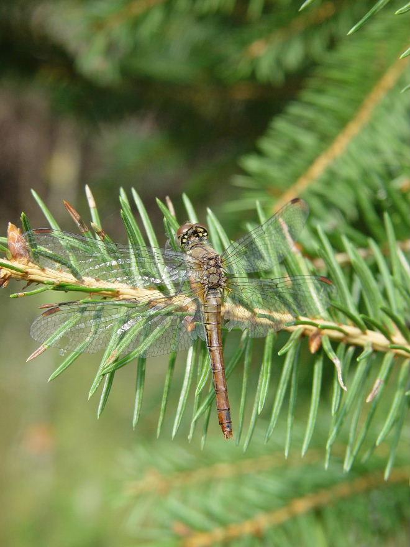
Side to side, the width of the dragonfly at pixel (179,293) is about 4.6 cm.
